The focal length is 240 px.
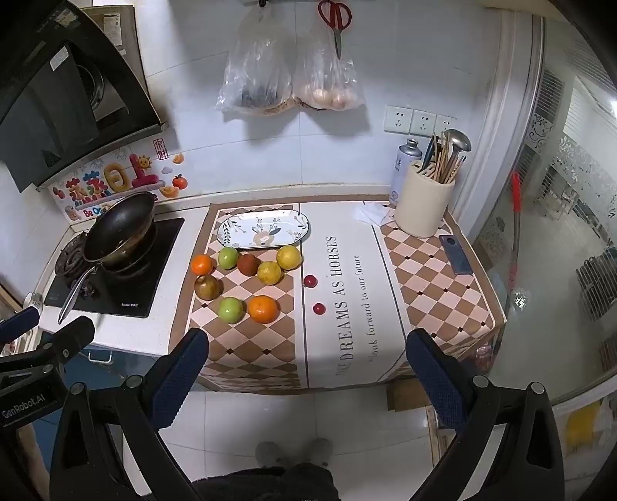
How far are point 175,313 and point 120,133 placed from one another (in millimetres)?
566

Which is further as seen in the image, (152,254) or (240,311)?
(152,254)

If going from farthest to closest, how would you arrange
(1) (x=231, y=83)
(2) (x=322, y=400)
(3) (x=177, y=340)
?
(2) (x=322, y=400) → (3) (x=177, y=340) → (1) (x=231, y=83)

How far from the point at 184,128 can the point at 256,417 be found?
49.99 inches

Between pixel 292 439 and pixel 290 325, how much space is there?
821 mm

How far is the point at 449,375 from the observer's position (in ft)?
0.226

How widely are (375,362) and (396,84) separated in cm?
75.1

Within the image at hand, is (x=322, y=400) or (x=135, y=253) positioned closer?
(x=135, y=253)

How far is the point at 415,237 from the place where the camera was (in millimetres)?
684

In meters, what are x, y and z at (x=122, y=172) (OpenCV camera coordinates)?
(-0.698, -0.336, 0.651)

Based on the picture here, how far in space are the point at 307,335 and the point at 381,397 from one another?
863 mm

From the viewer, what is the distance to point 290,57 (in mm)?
433

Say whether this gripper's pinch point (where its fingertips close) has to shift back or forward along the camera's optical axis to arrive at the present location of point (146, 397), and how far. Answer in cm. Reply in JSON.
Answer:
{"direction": "back", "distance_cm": 7.3}

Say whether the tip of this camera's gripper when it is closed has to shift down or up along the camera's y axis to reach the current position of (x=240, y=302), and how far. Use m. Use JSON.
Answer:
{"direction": "down", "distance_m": 0.056}

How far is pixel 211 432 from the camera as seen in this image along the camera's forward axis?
36.21 inches

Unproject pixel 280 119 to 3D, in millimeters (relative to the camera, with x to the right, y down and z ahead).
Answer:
(-78, -417, 606)

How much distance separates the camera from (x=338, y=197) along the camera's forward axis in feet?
2.664

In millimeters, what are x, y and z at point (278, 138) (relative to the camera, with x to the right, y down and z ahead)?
(-85, -377, 654)

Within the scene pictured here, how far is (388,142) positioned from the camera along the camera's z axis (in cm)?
67.1

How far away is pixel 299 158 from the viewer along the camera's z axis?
717 millimetres

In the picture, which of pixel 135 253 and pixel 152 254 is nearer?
pixel 135 253

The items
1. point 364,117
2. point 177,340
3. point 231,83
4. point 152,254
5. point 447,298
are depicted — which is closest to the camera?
point 231,83

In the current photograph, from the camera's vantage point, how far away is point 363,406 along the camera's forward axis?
1.023m

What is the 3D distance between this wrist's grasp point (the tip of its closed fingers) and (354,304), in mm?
438

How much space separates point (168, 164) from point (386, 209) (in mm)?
767

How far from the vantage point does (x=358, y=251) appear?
65.3cm

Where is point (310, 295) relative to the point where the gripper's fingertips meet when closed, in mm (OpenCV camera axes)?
(7, 43, 439)
